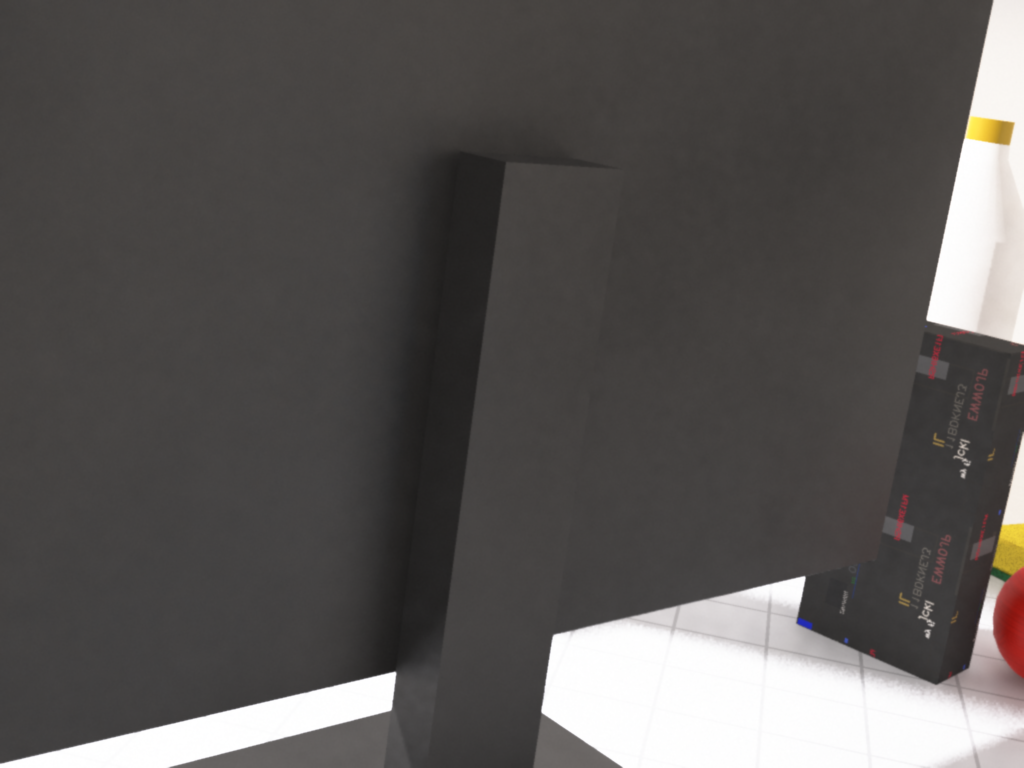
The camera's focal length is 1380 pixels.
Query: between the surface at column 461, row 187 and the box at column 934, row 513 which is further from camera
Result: The farther one is the box at column 934, row 513.
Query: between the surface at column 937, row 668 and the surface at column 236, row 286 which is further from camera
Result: The farther one is the surface at column 937, row 668.
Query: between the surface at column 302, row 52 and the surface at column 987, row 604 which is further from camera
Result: The farther one is the surface at column 987, row 604.
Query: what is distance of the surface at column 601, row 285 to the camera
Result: Around 499 mm.
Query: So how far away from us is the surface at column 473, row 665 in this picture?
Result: The camera is 510 mm from the surface at column 473, row 665.
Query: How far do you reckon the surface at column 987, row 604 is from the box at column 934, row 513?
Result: 184 mm or so.
